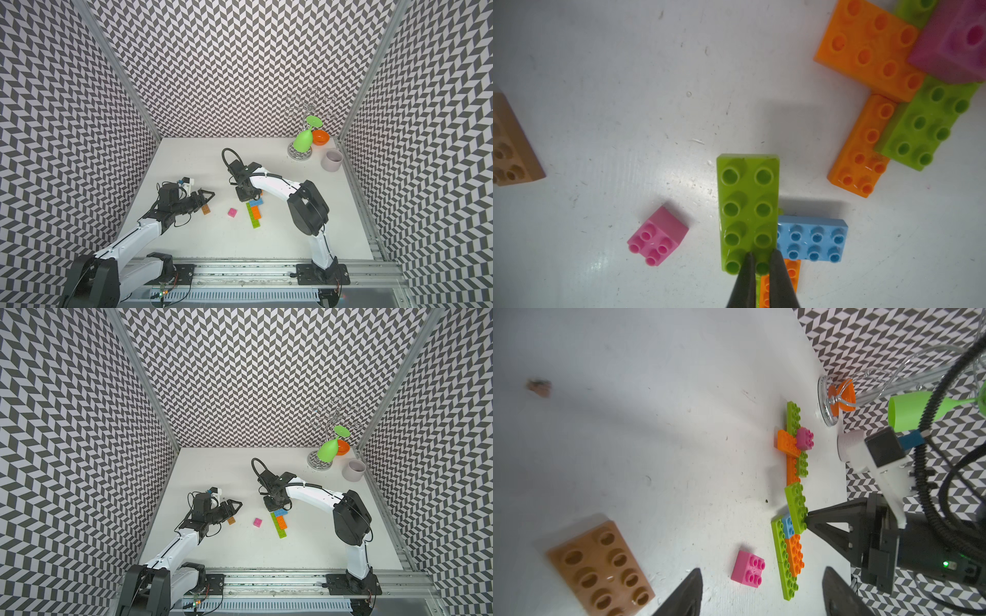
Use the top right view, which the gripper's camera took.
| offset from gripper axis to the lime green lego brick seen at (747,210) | left by 0.3 centimeters, then up by 2.8 centimeters |
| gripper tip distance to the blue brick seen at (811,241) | 6.1 centimeters |
